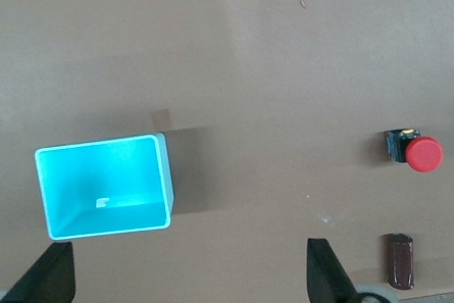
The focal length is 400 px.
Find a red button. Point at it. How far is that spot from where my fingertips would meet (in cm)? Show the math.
Where the fingertips would meet: at (192, 249), depth ≈ 16.4 cm
Red button: at (423, 154), depth ≈ 42.1 cm
Ahead = object depth − fingertip depth = 42.1 − 16.4 = 25.7 cm
Right of the fingertips ≈ 23.1 cm
Down from the fingertips ≈ -0.4 cm
Total distance = √(ahead² + right² + down²) = √(25.7² + 23.1² + (-0.4)²) = 34.6 cm
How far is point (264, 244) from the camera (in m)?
0.51
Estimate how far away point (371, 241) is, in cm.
50.6
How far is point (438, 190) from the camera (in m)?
0.50
